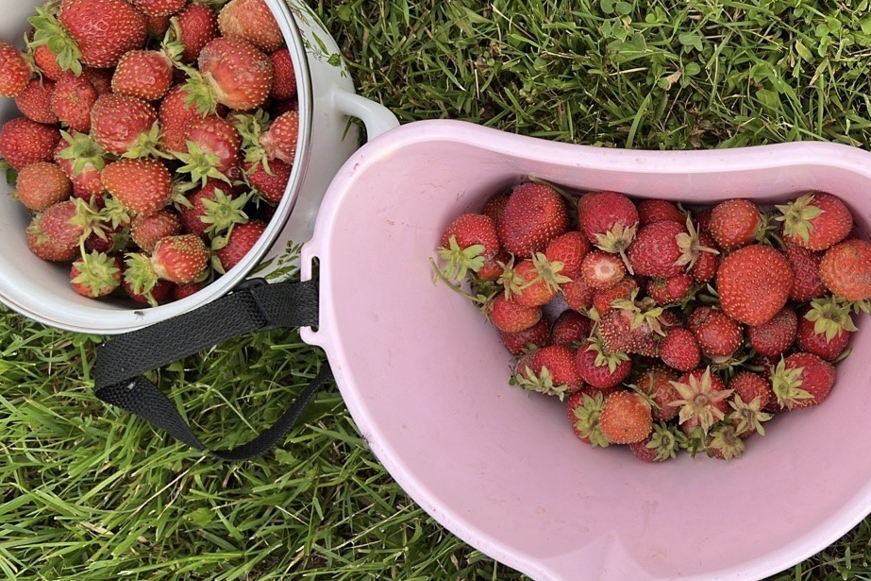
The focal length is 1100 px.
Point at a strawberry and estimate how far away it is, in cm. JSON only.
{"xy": [230, 76], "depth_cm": 47.3}
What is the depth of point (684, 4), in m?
0.538
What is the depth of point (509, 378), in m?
0.514
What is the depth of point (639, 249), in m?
0.469
